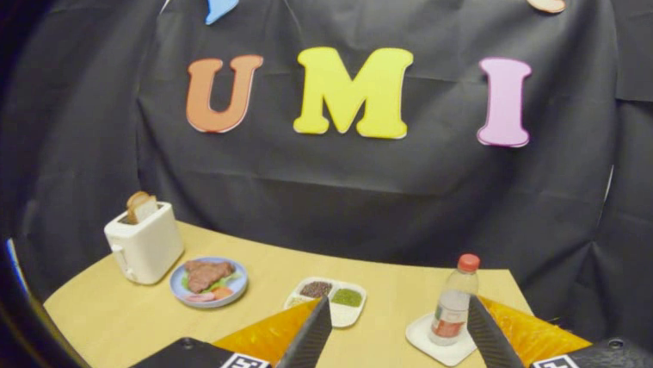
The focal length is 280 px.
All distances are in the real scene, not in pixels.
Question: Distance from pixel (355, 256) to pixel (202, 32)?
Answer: 1.104 metres

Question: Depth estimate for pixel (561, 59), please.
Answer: 0.542 metres

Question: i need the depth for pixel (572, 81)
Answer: 0.561 metres

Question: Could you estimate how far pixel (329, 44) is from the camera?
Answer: 0.739 metres

